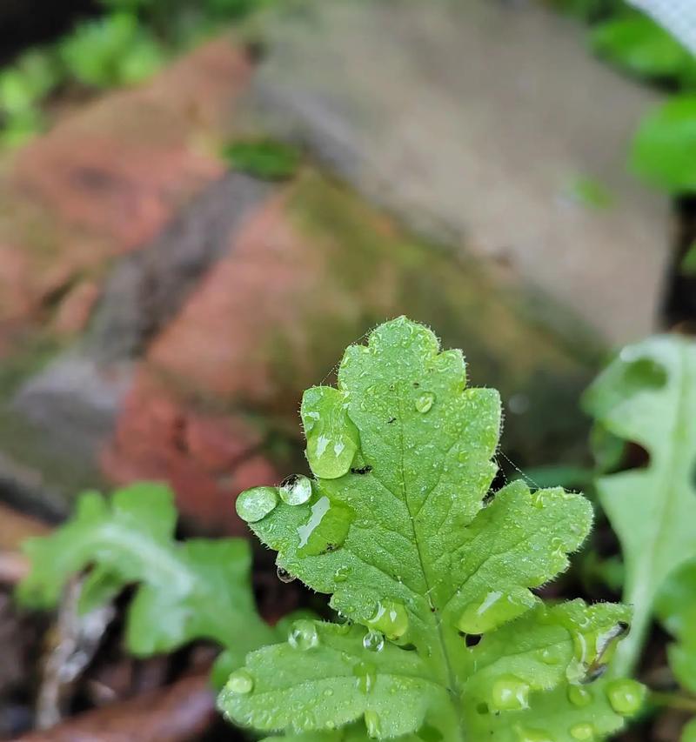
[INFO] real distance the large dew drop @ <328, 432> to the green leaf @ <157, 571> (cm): 4
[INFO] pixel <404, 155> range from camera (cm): 19
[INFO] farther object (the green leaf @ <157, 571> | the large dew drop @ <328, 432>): green leaf
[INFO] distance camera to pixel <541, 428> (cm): 17
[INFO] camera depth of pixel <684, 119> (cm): 17
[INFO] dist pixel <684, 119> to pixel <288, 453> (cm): 8
